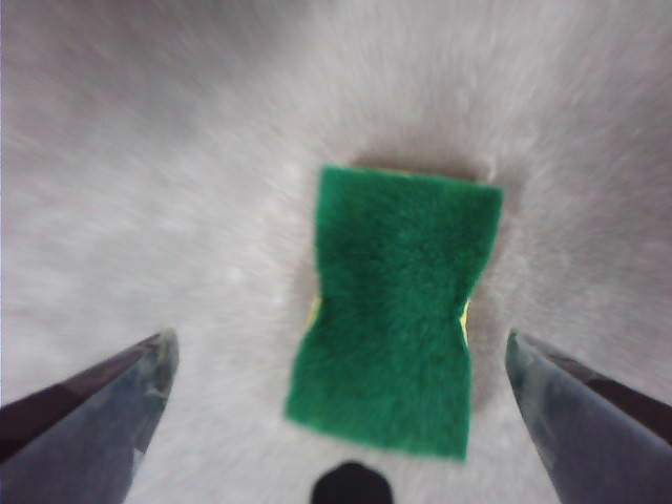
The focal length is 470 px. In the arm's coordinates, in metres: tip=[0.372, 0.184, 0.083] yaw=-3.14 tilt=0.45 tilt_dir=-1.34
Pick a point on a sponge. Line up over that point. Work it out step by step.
Sponge: at (394, 305)
Spot straight below the gripper: (354, 329)
Gap right in the image ≈ 0.014 m
Gap up in the image ≈ 0.009 m
Image right, in the arm's axes = (cos(yaw), sin(yaw)) = (cos(-3.14), sin(-3.14)) = (-1.000, -0.002)
Image up, in the arm's axes = (-sin(yaw), cos(yaw)) = (0.002, -1.000)
Move = gap right × image right + gap up × image up = 0.014 × (-1.000, -0.002) + 0.009 × (0.002, -1.000) = (-0.014, -0.009) m
New position = tip + move = (0.372, 0.184) + (-0.014, -0.009) = (0.358, 0.175) m
Length of the move = √((-0.014)² + (-0.009)²) = 0.017 m
Lined up before the move (within 0.02 m)? 0.017 < 0.02, so yes
